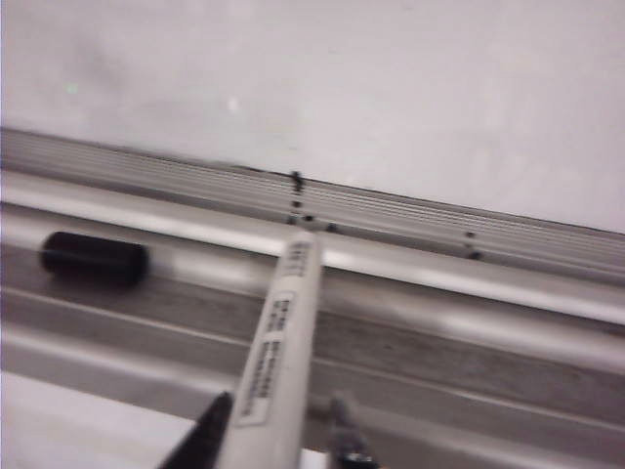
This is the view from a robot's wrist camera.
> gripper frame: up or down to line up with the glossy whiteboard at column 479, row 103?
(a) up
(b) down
(a)
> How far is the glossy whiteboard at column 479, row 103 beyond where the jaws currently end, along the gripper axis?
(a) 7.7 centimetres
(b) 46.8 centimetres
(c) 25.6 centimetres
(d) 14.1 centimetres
(a)
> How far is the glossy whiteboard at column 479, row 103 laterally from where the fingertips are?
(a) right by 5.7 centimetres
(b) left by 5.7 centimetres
(a)
